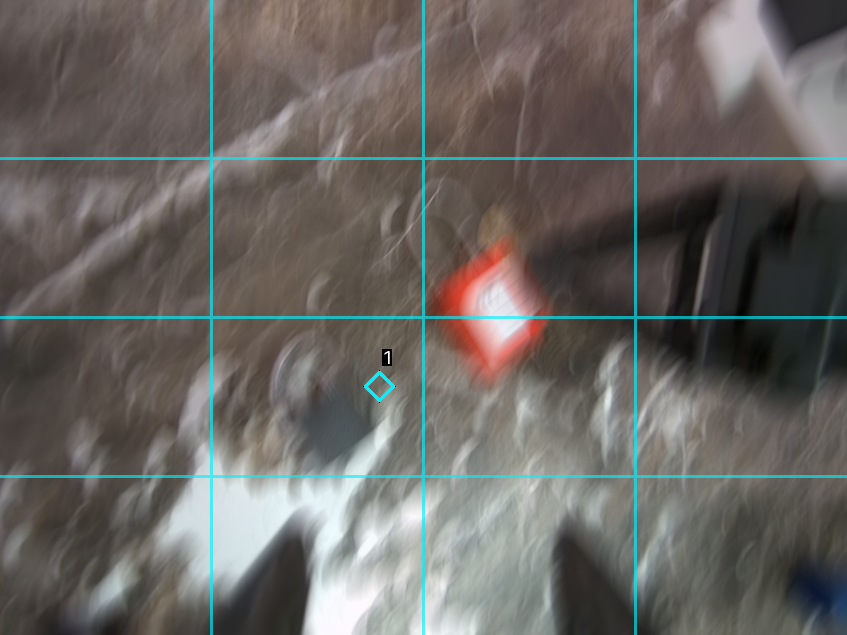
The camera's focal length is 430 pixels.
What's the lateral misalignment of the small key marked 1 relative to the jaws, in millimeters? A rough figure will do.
21 to the left
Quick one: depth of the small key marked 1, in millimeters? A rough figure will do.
204
